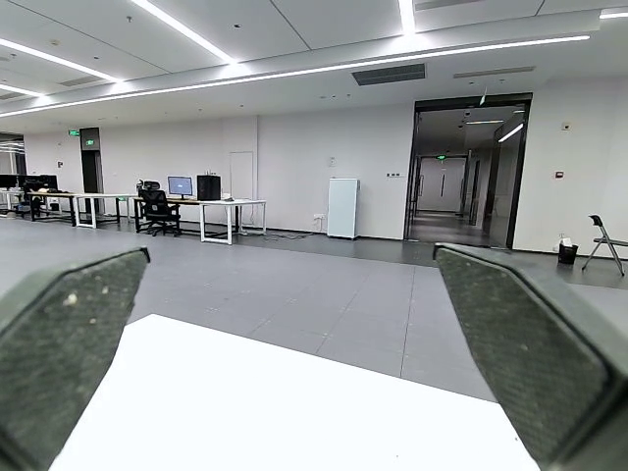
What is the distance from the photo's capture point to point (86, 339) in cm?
7.0

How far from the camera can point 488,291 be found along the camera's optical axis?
0.070m

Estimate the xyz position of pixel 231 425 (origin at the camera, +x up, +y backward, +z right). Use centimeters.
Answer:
(-20.4, -33.5, -8.5)

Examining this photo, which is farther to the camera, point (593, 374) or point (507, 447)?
point (507, 447)

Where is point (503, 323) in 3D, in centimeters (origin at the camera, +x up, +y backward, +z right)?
(-1.8, -6.7, 4.4)

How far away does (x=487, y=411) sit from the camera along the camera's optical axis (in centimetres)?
36.0

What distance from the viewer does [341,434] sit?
32.6 centimetres

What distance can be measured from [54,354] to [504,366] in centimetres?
9.8

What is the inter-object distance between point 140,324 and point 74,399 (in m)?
0.563

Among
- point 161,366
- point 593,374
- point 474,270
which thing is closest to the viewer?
point 593,374

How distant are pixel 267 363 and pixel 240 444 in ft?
0.460

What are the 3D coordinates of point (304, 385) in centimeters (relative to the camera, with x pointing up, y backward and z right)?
(-19.0, -40.0, -0.3)

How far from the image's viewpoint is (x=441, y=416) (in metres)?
0.351

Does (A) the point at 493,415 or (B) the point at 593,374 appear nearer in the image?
(B) the point at 593,374

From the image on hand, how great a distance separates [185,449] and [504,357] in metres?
0.341

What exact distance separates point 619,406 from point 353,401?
0.369m

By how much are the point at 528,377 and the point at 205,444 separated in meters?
0.343

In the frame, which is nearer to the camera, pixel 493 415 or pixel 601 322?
pixel 601 322

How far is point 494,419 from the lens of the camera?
34.8 centimetres

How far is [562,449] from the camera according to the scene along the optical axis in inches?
2.09

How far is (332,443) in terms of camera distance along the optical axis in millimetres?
314

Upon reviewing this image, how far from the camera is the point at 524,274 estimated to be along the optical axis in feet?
0.202

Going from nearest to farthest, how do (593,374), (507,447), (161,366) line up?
(593,374)
(507,447)
(161,366)
